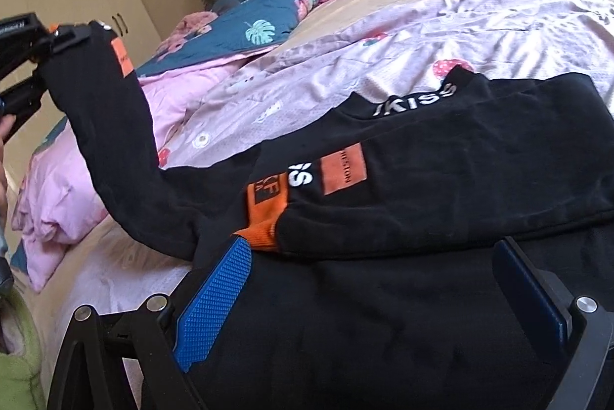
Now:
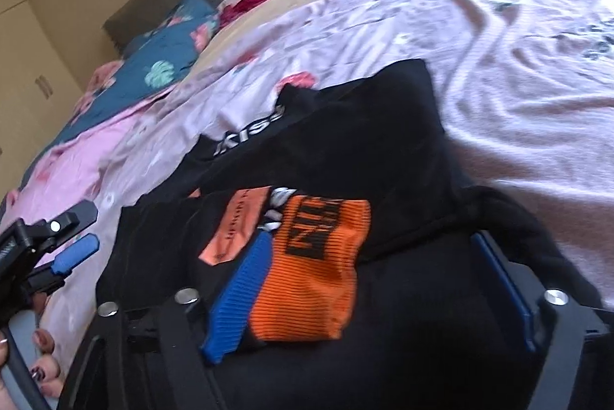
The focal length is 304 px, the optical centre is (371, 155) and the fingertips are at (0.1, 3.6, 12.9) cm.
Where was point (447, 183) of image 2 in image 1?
out of view
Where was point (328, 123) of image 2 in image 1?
[518, 109]
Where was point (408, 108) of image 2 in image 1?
[596, 113]
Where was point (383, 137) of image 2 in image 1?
[578, 132]
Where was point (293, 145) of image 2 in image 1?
[484, 122]
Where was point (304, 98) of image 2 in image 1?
[481, 83]
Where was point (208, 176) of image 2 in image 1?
[373, 133]
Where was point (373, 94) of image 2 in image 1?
[561, 95]
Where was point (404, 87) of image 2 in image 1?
[589, 96]
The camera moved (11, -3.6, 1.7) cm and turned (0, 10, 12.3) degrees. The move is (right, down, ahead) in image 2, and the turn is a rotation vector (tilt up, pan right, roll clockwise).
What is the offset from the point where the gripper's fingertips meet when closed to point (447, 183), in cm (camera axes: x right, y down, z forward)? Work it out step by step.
Match in image 1: out of view, so can't triangulate
Depth ≈ 16.1 cm
Right of the camera = (x − centre x) × depth ÷ focal length = (447 − 371) × 16.1 ÷ 304 = 4.0 cm
Down from the camera = (y − centre y) × depth ÷ focal length = (183 − 155) × 16.1 ÷ 304 = 1.5 cm
From the fingertips = (right, down, depth) − fingertips = (4.0, 1.5, 16.1) − (0.1, 3.6, 12.9) = (3.9, -2.1, 3.2) cm
Between the fingers? no
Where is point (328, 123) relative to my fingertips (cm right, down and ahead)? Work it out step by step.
Match in image 1: (518, 109)
Lens distortion: too large to triangulate
Depth ≈ 24.6 cm
Right of the camera = (x − centre x) × depth ÷ focal length = (328 − 371) × 24.6 ÷ 304 = -3.5 cm
Down from the camera = (y − centre y) × depth ÷ focal length = (123 − 155) × 24.6 ÷ 304 = -2.6 cm
From the fingertips = (right, down, depth) − fingertips = (-3.5, -2.6, 24.6) − (0.1, 3.6, 12.9) = (-3.6, -6.2, 11.7) cm
Between the fingers? no
